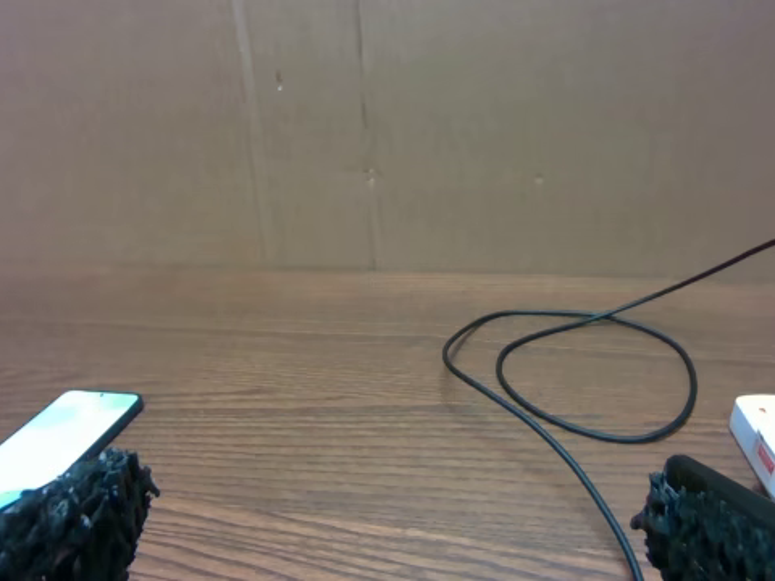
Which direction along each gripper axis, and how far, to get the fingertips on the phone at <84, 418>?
Move the gripper 250 millimetres left, 187 millimetres down and 250 millimetres forward.
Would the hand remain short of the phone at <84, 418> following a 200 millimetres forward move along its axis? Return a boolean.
True
